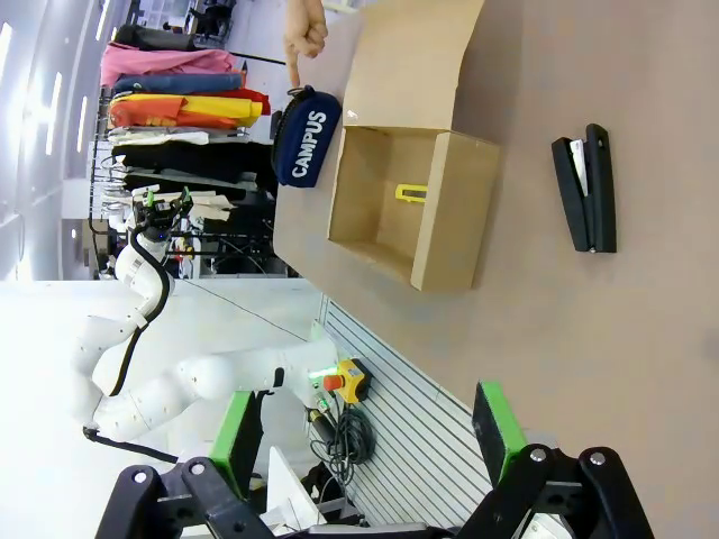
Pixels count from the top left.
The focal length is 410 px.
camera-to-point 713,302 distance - 247mm
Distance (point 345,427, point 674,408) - 841mm
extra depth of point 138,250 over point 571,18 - 595mm
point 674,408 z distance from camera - 274mm
